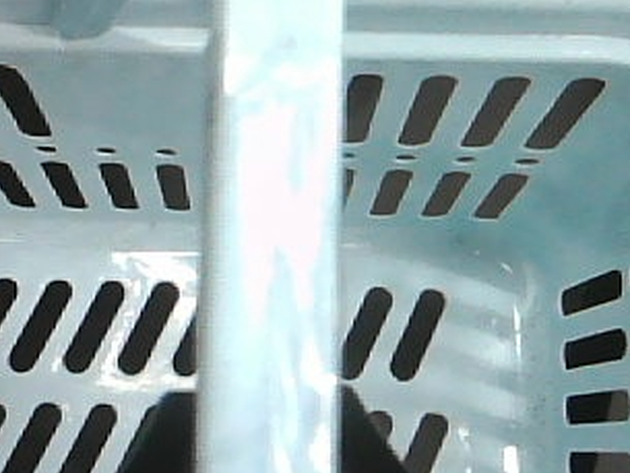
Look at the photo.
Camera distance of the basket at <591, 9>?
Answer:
Approximately 21.4 centimetres.
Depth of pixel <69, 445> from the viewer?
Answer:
It's 32.9 centimetres away.
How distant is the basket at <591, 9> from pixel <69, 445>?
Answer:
Looks like 21.2 centimetres.
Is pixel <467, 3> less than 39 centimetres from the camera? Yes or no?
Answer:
yes
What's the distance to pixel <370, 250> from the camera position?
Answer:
It's 34.5 centimetres away.
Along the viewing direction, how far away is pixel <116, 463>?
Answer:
It's about 32.9 centimetres away.
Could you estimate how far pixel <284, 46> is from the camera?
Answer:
10.4 centimetres, roughly.
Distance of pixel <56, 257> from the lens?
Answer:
I'd estimate 34.2 centimetres.
